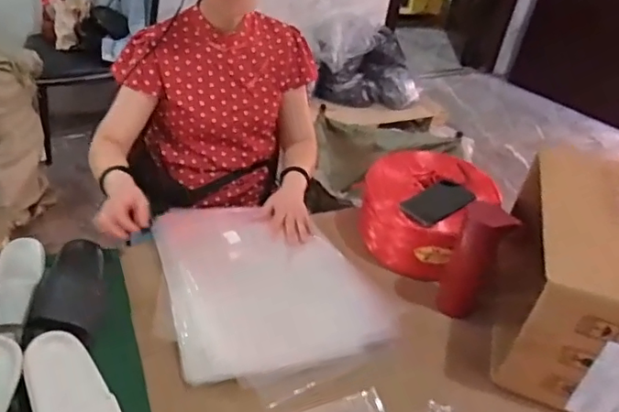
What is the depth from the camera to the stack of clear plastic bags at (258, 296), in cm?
100.0
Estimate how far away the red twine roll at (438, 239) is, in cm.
112.3
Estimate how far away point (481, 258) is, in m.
0.923
